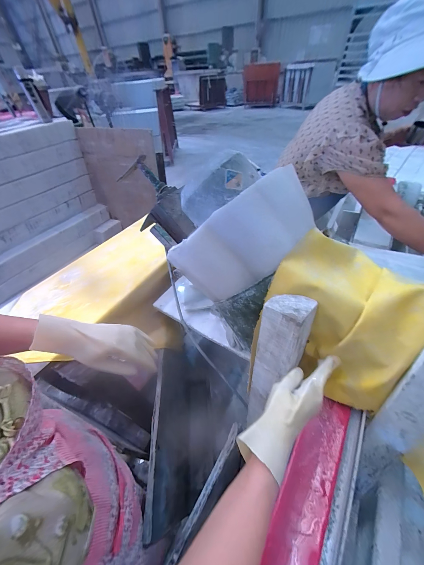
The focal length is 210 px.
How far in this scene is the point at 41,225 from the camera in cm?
139.2

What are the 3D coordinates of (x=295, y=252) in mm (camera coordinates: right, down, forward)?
(145, -52, 370)

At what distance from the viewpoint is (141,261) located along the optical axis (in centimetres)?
73.6

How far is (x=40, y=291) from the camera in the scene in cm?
68.1

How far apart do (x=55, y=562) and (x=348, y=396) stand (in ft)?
1.360

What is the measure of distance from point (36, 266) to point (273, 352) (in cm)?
156.6

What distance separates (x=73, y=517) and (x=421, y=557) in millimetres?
1267

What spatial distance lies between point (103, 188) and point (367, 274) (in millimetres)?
1737

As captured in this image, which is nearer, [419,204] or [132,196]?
[419,204]

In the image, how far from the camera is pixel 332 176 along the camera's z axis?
0.746 meters

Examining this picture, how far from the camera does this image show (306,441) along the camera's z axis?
0.364m

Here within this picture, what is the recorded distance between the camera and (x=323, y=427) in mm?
376

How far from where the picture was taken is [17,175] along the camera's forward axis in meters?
1.232

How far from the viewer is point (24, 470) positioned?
178 mm

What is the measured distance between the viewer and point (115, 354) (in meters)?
0.346

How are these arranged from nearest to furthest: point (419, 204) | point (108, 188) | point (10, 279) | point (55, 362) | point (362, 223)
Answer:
point (55, 362) < point (362, 223) < point (419, 204) < point (10, 279) < point (108, 188)

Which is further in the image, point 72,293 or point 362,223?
point 362,223

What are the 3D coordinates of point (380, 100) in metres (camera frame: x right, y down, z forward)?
(0.475, -0.512, 0.597)

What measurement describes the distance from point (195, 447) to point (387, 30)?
155.0 centimetres

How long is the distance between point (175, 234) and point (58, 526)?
1.425 feet

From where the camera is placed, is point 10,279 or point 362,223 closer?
point 362,223

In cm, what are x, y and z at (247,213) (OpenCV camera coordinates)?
(5.9, -11.5, 35.4)

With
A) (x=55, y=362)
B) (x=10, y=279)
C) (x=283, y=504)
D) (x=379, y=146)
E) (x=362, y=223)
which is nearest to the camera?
(x=283, y=504)
